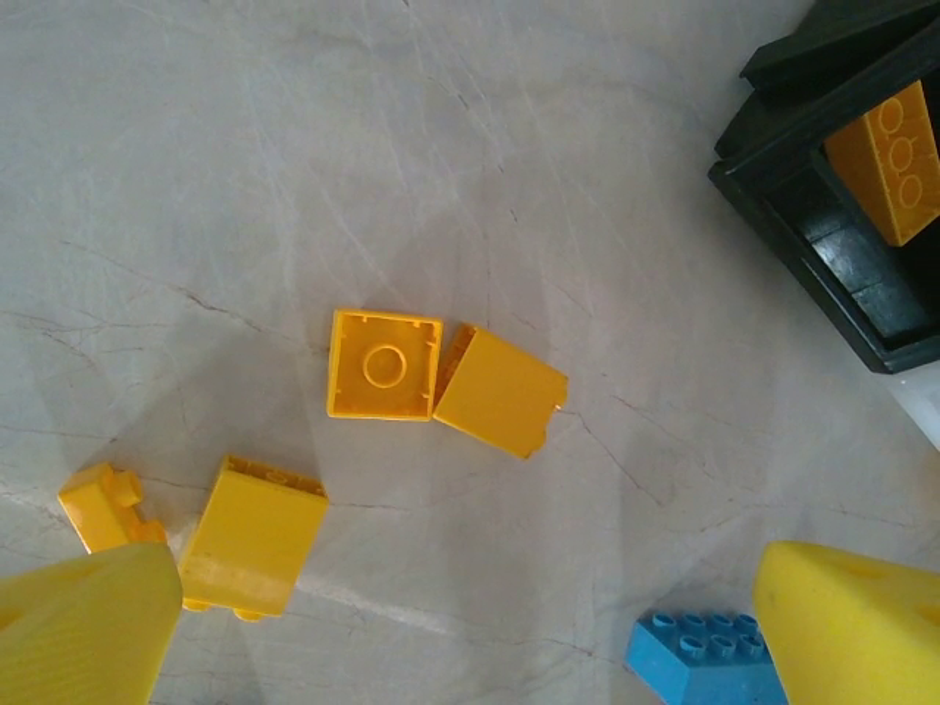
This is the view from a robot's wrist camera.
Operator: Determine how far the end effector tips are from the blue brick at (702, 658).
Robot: Around 18 cm.
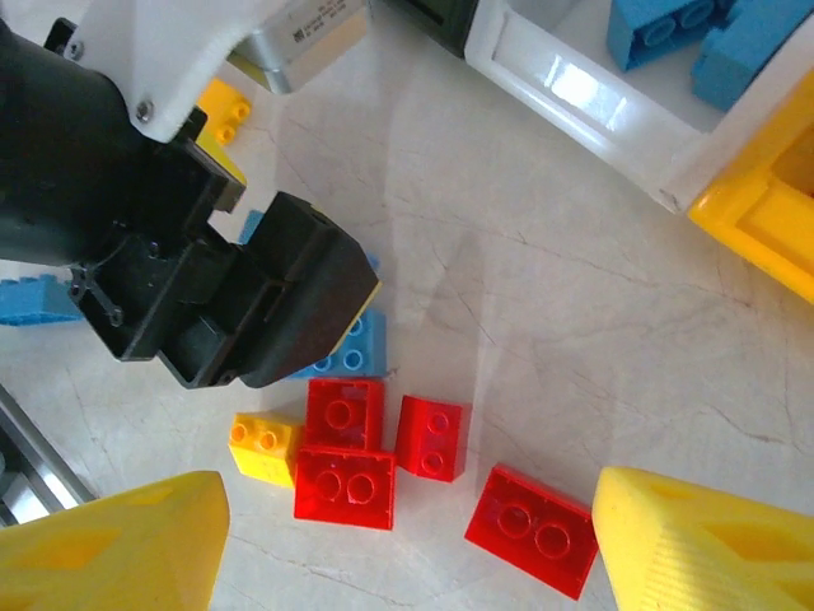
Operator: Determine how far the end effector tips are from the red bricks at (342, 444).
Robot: Around 14 cm.
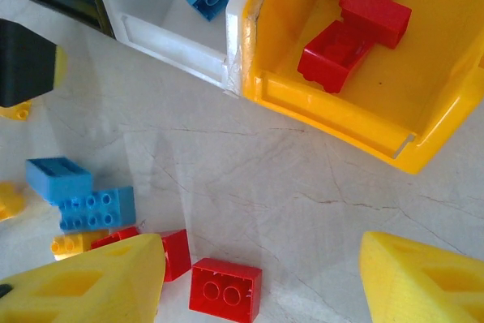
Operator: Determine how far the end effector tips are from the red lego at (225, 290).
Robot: Around 15 cm.
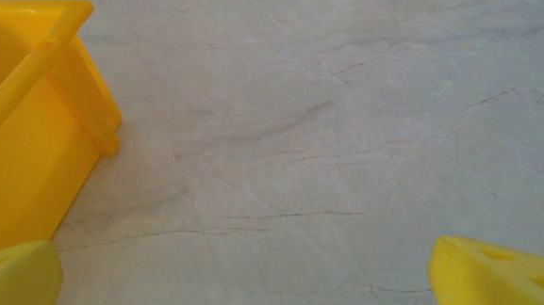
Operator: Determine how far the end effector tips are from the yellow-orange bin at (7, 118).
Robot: Around 10 cm.
